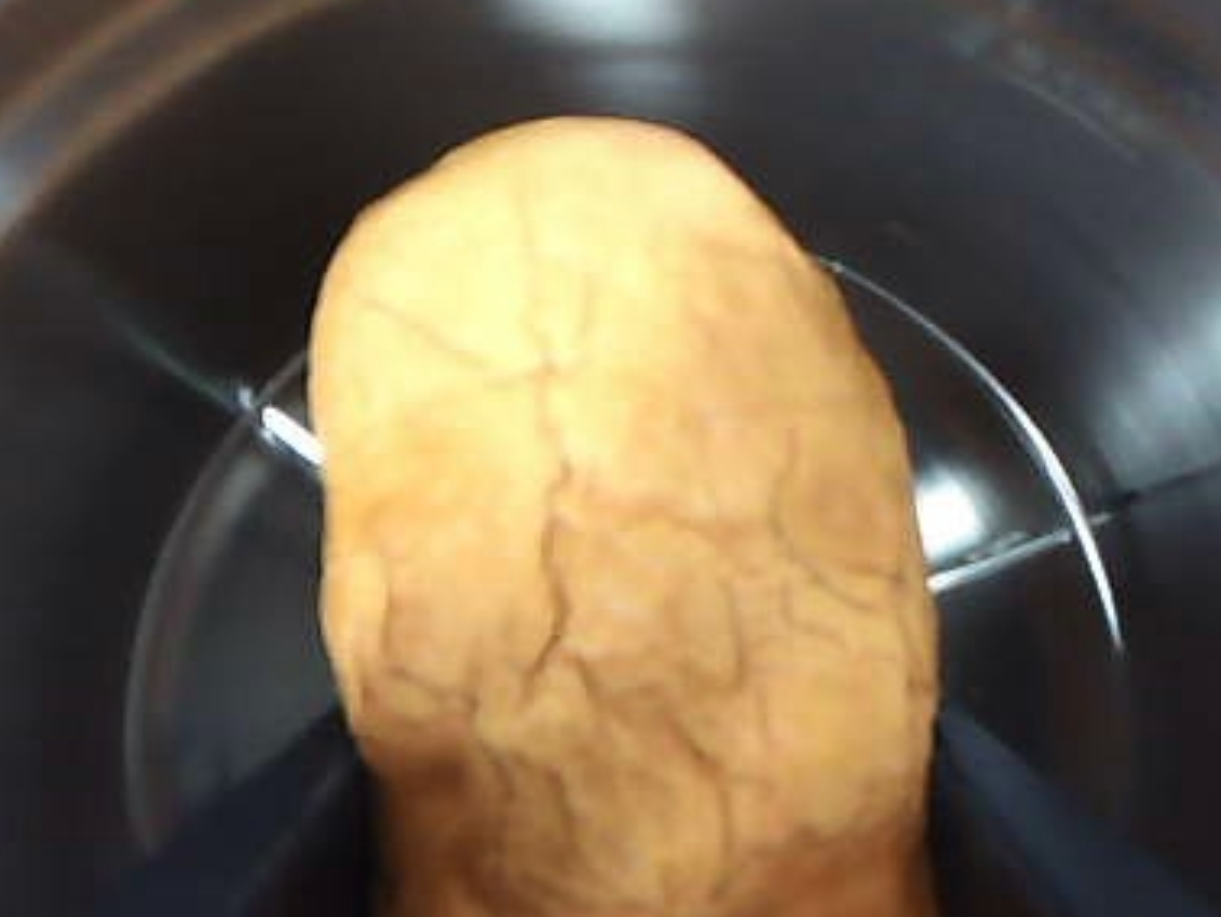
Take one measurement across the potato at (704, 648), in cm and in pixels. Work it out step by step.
Real size ≈ 4.6 cm
Endpoints: (334, 670), (938, 635)
Size in pixels = √((938 − 334)² + (670 − 635)²) = 605 px
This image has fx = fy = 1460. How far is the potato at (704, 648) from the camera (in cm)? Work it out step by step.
Distance = focal length × real size / size in pixels = 1460 × 4.6 / 605 = 11.1 cm
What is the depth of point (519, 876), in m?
0.103
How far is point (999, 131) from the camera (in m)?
0.140
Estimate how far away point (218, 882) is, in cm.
9.0
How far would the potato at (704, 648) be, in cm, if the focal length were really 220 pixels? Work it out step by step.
Distance = focal length × real size / size in pixels = 220 × 4.6 / 605 = 1.7 cm
